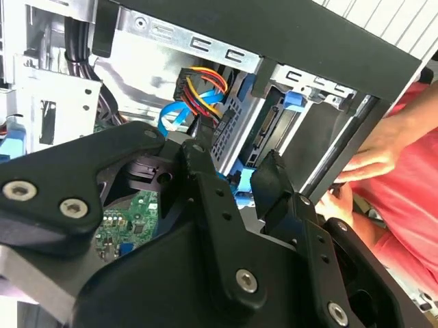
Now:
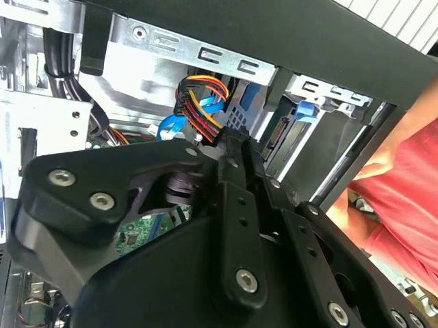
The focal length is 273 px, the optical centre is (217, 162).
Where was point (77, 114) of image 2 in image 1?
[89, 91]
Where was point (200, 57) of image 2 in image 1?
[192, 45]
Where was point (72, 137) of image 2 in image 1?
[85, 111]
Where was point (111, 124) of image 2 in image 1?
[123, 115]
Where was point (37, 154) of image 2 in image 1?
[55, 124]
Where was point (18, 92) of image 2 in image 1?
[42, 70]
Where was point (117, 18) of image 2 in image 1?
[122, 10]
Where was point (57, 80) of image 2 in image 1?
[74, 64]
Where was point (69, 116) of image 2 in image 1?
[82, 92]
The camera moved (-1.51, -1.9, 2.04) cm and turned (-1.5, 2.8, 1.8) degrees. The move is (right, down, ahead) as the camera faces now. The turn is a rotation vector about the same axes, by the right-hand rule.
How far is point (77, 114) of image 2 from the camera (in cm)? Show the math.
In image 1: (89, 91)
Lens distortion: small
Without the rotation = (89, 91) rotated by (1.5, -2.8, -1.8) degrees = (69, 86)
Shift in y = 86 - 114 = -28 px
Pixels from centre = 86 - 162 = -76 px
Depth = (focal length · move down - pixels from centre · move ahead) / shift = (273 · (-1.9) - (-76) · 2.04) / (-28) = (-518.7 - (-155.04)) / (-28) = -363.66 / (-28) = 13.0 cm
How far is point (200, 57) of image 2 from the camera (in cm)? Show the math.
In image 1: (192, 45)
Lens distortion: small
Without the rotation = (192, 45) rotated by (1.5, -2.8, -1.8) degrees = (174, 37)
Shift in x = 174 - 200 = -26 px
Pixels from centre = 174 - 217 = -43 px
Depth = (focal length · move right - pixels from centre · move ahead) / shift = (273 · (-1.51) - (-43) · 2.04) / (-26) = (-412.23 - (-87.72)) / (-26) = -324.51 / (-26) = 12.5 cm
